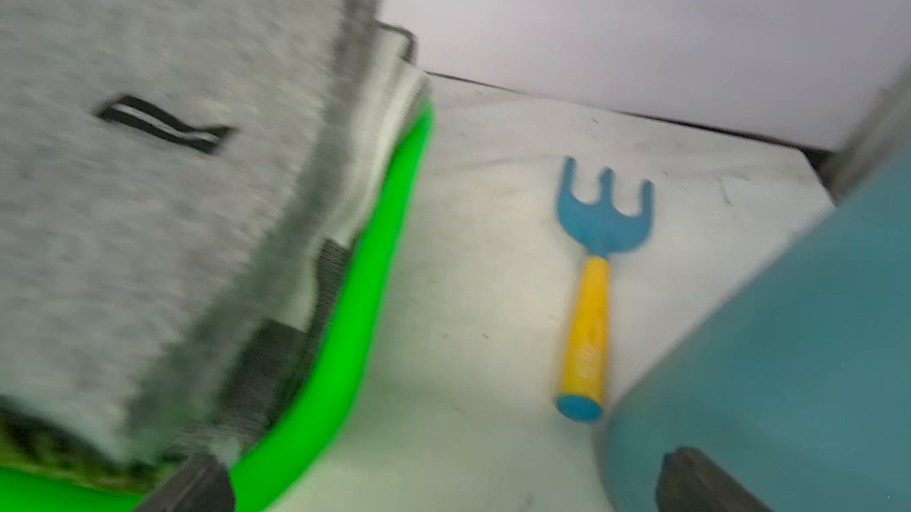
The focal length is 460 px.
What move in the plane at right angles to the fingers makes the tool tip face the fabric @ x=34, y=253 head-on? 11.7cm left, 2.2cm up
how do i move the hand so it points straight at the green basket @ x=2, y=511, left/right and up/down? 12.0cm left, 3.4cm down
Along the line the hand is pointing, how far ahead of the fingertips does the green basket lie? 1.4cm
